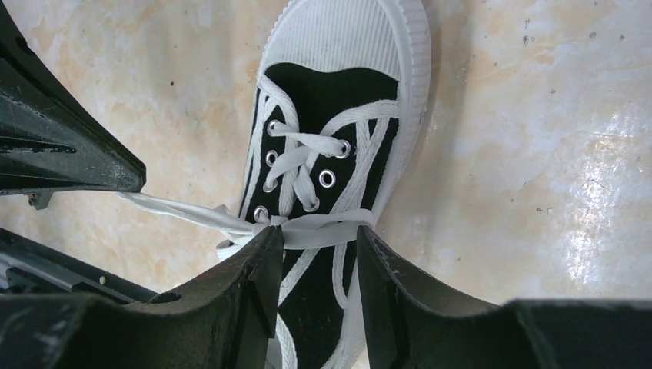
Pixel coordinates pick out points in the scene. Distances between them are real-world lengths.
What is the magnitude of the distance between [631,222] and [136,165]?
0.246m

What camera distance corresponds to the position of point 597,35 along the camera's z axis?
140 millimetres

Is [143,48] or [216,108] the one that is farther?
[143,48]

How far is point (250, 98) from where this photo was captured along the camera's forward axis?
0.229 meters

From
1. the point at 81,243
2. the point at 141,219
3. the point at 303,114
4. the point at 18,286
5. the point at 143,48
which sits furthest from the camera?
the point at 18,286

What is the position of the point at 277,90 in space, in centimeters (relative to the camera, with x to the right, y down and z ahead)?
(-2.4, -4.8, 16.7)

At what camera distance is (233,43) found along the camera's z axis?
0.742 feet

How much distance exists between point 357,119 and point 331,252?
0.203ft

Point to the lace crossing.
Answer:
[327, 229]

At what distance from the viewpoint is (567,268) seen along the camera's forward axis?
0.162m

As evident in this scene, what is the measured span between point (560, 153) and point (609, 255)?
53 mm

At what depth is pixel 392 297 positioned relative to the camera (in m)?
0.078

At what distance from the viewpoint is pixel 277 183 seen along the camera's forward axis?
163mm

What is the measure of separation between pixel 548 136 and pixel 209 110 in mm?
216

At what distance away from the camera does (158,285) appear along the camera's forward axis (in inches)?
12.84

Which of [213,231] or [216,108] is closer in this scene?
[216,108]

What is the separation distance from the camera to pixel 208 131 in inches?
9.95

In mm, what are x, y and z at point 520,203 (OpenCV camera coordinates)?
(98, 8, 167)
